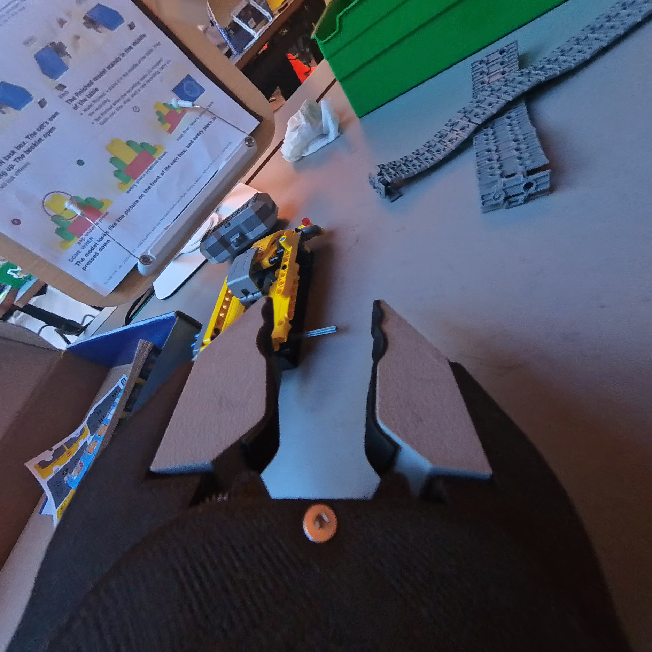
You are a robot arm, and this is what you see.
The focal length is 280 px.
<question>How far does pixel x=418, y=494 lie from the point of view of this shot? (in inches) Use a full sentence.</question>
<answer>Measured from the camera, pixel x=418, y=494 is 2.6 inches away.</answer>
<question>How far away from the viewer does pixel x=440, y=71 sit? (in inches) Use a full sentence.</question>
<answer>From the viewpoint of this photo, pixel x=440, y=71 is 13.4 inches away.</answer>
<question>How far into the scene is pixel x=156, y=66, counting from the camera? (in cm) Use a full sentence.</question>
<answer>In camera coordinates, pixel x=156, y=66 has a depth of 32.3 centimeters.</answer>
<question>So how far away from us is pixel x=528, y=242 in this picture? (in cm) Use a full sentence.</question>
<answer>From where the picture was taken, pixel x=528, y=242 is about 17.1 centimeters away.</answer>
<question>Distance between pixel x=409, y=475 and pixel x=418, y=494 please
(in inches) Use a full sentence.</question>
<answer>The distance from pixel x=409, y=475 to pixel x=418, y=494 is 0.2 inches.</answer>
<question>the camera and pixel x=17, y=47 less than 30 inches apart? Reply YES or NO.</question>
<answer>YES.</answer>
